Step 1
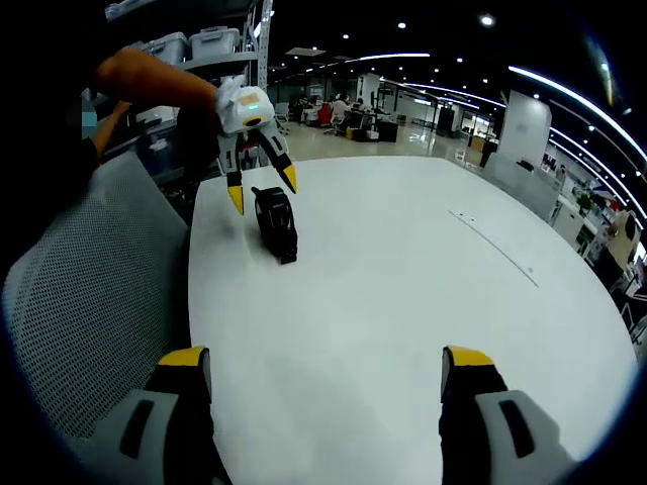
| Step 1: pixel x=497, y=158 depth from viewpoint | 82.0 cm |
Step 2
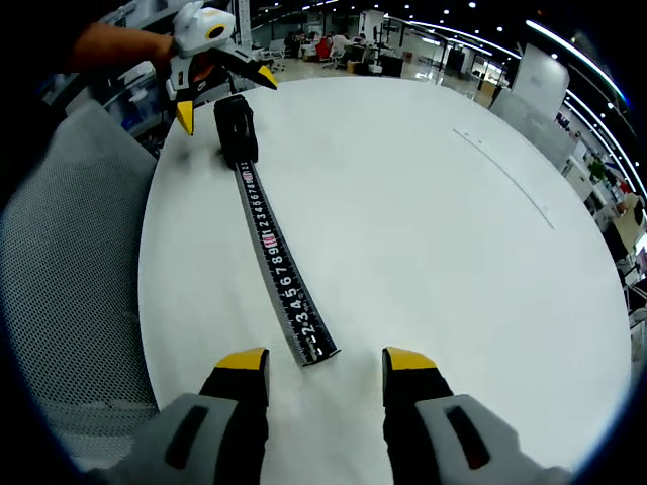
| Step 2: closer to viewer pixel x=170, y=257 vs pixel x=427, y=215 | Pixel x=170, y=257 |
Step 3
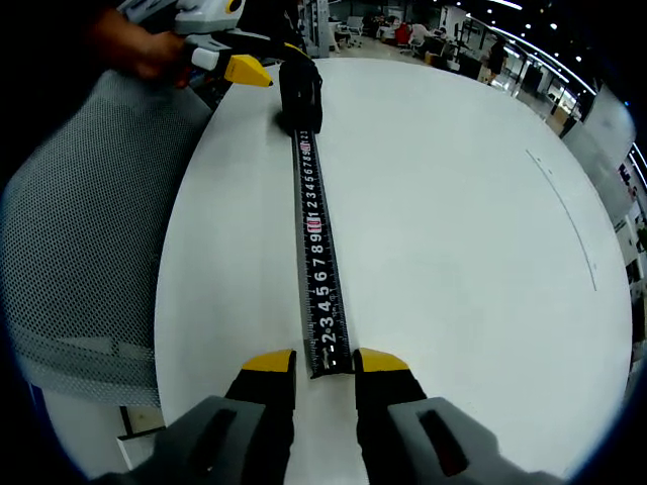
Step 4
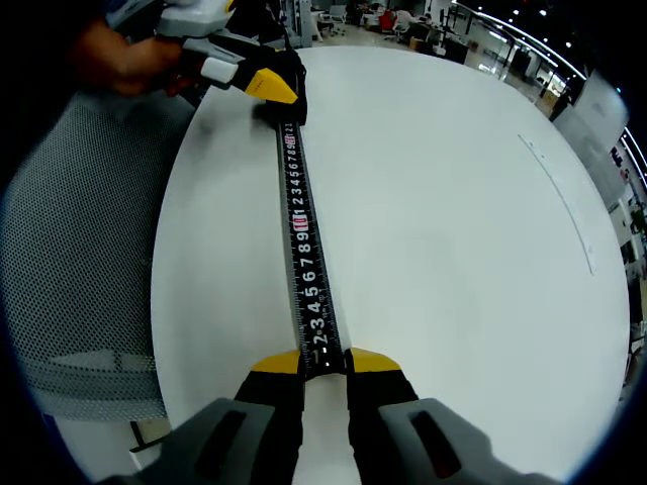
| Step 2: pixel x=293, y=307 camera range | 13.9 cm |
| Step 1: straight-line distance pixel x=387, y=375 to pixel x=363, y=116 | 487.4 cm |
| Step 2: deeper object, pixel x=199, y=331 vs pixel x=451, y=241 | Pixel x=451, y=241 |
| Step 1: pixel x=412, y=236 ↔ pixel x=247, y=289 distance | 29.6 cm |
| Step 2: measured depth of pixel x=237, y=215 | 20.0 cm |
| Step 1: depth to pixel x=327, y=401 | 16.5 cm |
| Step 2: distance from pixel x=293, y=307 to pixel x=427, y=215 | 16.5 cm |
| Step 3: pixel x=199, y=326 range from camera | 13.3 cm |
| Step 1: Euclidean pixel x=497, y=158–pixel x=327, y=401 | 132.1 cm |
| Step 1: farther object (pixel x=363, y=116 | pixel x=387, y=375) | Pixel x=363, y=116 |
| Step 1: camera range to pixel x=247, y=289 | 26.5 cm |
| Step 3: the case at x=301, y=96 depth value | 18.6 cm |
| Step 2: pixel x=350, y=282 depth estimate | 16.6 cm |
